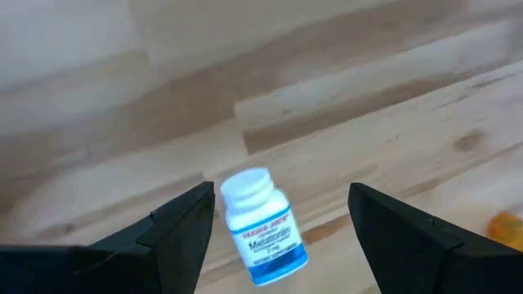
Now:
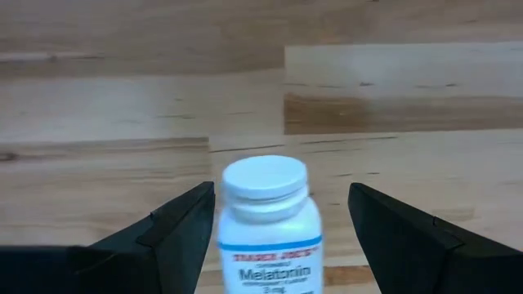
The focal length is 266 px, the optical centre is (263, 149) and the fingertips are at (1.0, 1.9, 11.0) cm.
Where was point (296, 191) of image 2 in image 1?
[266, 185]
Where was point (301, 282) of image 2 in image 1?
[287, 238]
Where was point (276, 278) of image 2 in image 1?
[271, 240]
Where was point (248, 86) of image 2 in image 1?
[217, 134]
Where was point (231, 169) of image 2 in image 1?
[224, 185]
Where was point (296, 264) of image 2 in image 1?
[280, 227]
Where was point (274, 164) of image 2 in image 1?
[248, 175]
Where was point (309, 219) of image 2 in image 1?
[279, 198]
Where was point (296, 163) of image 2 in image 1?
[261, 170]
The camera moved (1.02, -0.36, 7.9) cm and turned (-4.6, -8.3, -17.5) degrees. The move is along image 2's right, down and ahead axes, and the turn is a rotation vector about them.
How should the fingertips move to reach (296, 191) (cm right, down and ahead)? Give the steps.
In image 1: (266, 185)
Lens distortion: small
With the camera's turn undone = (266, 185) rotated by (4.6, 8.3, 17.5) degrees = (296, 169)
Parallax in y = 169 - 191 = -22 px
Pixels from centre = 169 - 149 = 20 px
Depth = (focal length · move down - pixels from centre · move ahead) / parallax = (266 · (-0.36) - 20 · 7.9) / (-22) = (-95.76 - 158) / (-22) = -253.76 / (-22) = 11.5 cm
Right of the camera = (x - centre x) · depth / focal length = (296 - 263) · 11.5 / 266 = 1.4 cm
Down from the camera = (y - centre y) · depth / focal length = (191 - 149) · 11.5 / 266 = 1.8 cm
From the fingertips = (right, down, depth) - fingertips = (1.4, 1.8, 11.5) - (1.0, 1.9, 11.0) = (0.4, -0.1, 0.5) cm
Is that point where the fingertips would close? maybe
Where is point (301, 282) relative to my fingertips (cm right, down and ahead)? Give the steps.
In image 1: (287, 238)
Lens distortion: small
With the camera's turn undone = (287, 238) rotated by (4.6, 8.3, 17.5) degrees = (300, 225)
Parallax in y = 225 - 282 = -57 px
Pixels from centre = 225 - 149 = 76 px
Depth = (focal length · move down - pixels from centre · move ahead) / parallax = (266 · (-0.36) - 76 · 7.9) / (-57) = (-95.76 - 600.4) / (-57) = -696.16 / (-57) = 12.2 cm
Right of the camera = (x - centre x) · depth / focal length = (301 - 263) · 12.2 / 266 = 1.7 cm
Down from the camera = (y - centre y) · depth / focal length = (282 - 149) · 12.2 / 266 = 6.1 cm
From the fingertips = (right, down, depth) - fingertips = (1.7, 6.1, 12.2) - (1.0, 1.9, 11.0) = (0.7, 4.2, 1.2) cm
Is that point where the fingertips would close? no
